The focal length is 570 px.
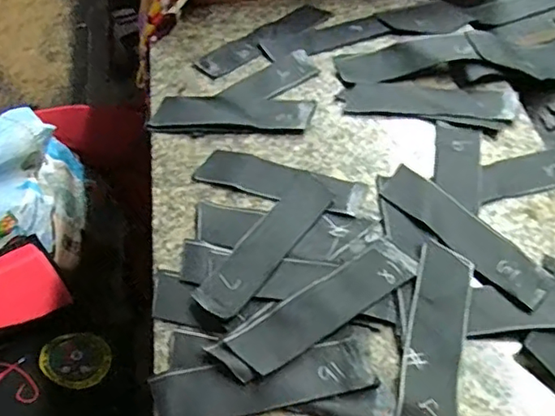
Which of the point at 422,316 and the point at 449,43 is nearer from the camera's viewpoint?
the point at 422,316

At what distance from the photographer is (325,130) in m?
0.415

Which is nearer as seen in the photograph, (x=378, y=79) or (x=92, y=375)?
(x=378, y=79)

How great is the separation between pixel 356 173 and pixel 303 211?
0.051m

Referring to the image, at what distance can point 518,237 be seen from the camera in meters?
0.359

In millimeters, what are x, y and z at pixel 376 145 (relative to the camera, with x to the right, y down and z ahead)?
(69, -44, 407)

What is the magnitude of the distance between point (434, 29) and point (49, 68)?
669 millimetres

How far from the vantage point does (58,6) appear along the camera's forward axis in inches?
38.32

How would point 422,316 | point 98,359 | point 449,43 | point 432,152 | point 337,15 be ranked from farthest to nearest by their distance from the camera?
point 98,359 → point 337,15 → point 449,43 → point 432,152 → point 422,316

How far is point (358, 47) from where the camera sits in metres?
0.466

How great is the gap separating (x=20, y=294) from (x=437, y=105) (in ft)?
1.319

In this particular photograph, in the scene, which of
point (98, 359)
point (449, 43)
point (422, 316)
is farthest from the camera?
point (98, 359)

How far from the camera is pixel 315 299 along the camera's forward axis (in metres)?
0.325

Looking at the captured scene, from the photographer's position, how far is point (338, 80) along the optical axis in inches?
17.50

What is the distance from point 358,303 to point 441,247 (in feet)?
0.208

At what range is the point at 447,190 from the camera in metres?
0.377

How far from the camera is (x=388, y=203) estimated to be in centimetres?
37.4

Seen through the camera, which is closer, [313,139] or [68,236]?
[313,139]

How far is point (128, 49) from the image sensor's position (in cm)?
86.4

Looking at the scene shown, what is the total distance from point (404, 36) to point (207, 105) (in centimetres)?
17.3

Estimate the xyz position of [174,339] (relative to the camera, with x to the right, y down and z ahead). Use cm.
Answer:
(-5.9, 7.5, 32.4)

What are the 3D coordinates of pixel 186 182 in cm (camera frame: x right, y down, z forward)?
(-6.4, -1.8, 39.3)

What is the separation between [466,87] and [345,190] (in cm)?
13.7
